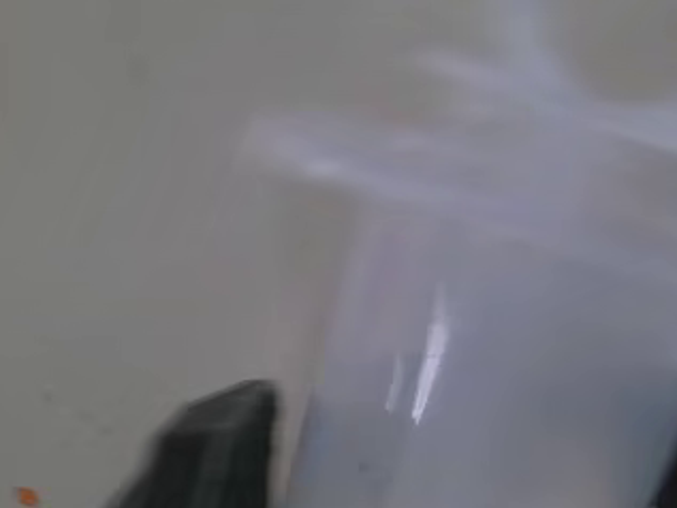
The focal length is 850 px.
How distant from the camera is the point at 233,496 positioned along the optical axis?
74mm

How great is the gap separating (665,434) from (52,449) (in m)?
0.086

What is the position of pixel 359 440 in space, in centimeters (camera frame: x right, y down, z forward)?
(0.2, 2.0, 8.9)

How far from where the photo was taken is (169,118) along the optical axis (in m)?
0.102

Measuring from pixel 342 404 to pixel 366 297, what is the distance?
0.012m

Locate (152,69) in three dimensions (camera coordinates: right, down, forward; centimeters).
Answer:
(-2.1, -2.1, 10.2)

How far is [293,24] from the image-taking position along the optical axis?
0.306 feet

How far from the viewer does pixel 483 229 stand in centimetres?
8.0

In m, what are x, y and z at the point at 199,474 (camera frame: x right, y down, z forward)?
(-0.012, 0.020, 0.074)

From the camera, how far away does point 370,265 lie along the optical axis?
0.087 m

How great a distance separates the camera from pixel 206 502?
0.235ft

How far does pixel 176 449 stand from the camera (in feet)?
0.254

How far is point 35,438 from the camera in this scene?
4.84 inches

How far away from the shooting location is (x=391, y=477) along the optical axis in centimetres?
8.7
